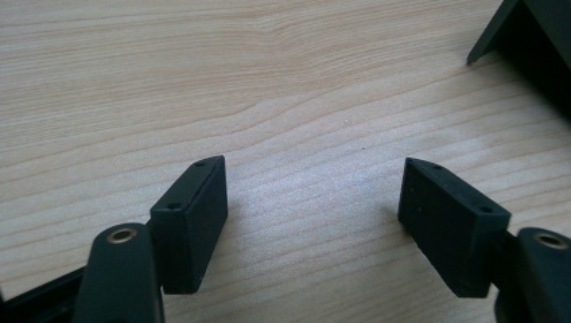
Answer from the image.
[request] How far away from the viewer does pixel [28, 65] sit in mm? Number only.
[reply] 147
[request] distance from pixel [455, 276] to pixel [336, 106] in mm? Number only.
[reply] 88
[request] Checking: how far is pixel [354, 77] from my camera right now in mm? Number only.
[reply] 146
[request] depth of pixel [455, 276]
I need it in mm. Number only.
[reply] 68
